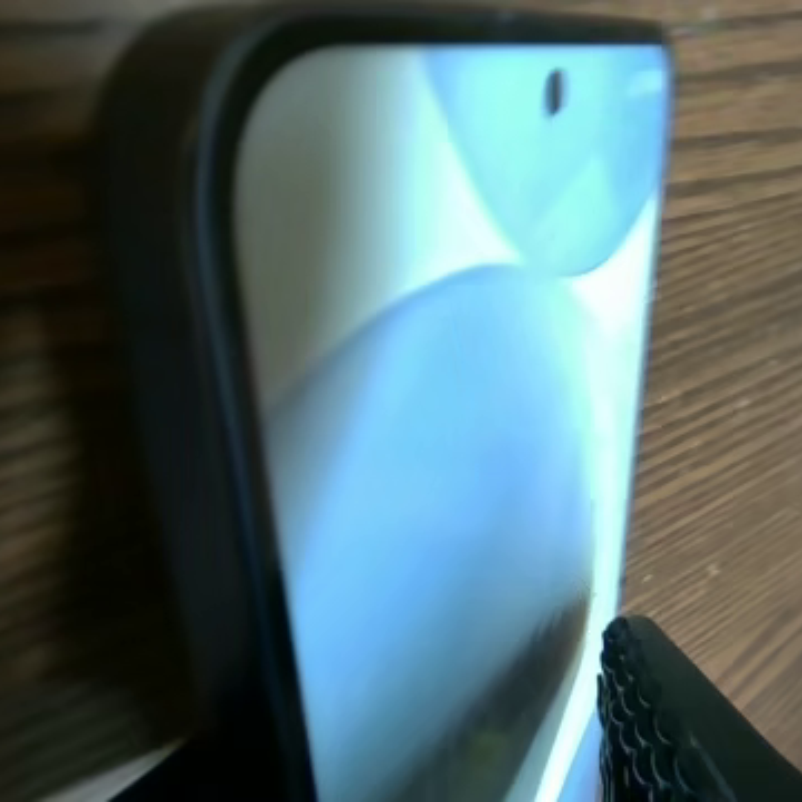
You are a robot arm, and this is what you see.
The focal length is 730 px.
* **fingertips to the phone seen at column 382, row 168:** 6.3 cm
